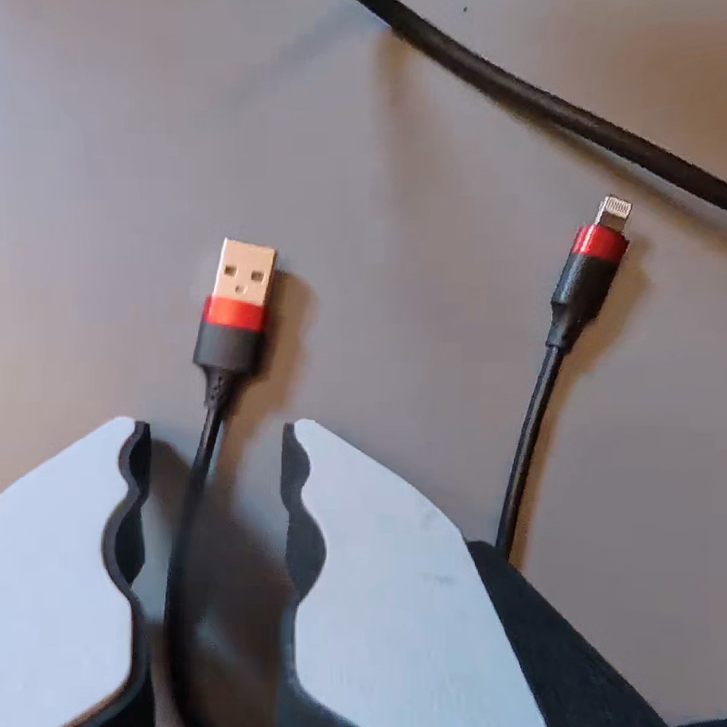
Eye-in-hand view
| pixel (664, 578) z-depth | 6.4in. |
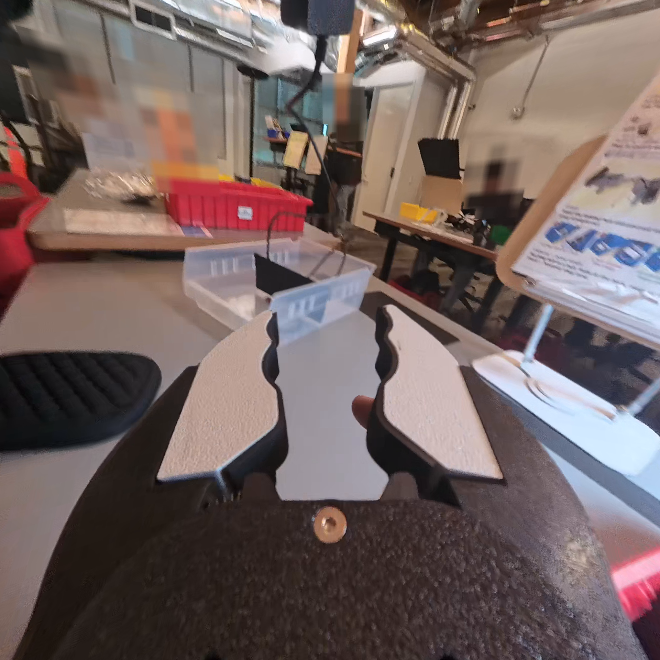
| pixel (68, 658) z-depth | 1.4in. |
